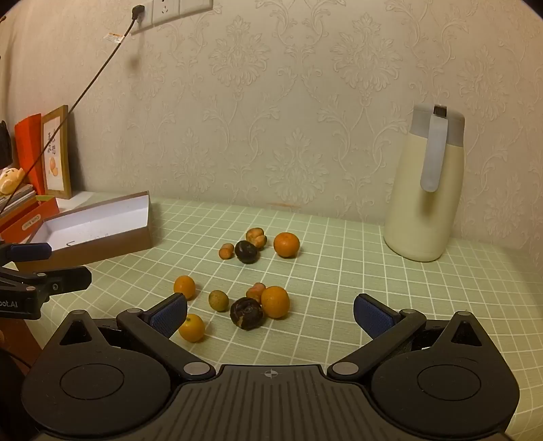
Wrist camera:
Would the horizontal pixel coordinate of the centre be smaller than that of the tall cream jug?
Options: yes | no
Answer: yes
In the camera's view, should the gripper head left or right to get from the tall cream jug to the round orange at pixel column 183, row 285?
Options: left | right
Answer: left
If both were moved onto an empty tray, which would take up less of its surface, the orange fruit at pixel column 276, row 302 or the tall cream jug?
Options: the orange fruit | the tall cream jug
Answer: the orange fruit
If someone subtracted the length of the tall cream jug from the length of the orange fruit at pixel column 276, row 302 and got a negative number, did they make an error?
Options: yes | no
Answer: no
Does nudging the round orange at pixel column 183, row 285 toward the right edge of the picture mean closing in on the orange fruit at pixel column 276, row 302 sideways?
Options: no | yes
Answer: yes
